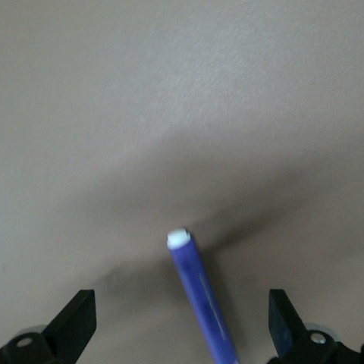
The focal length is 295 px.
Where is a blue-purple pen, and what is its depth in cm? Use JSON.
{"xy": [200, 292], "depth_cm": 17.8}
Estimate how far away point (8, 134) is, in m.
0.172
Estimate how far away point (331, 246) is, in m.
0.180
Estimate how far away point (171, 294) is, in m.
0.187
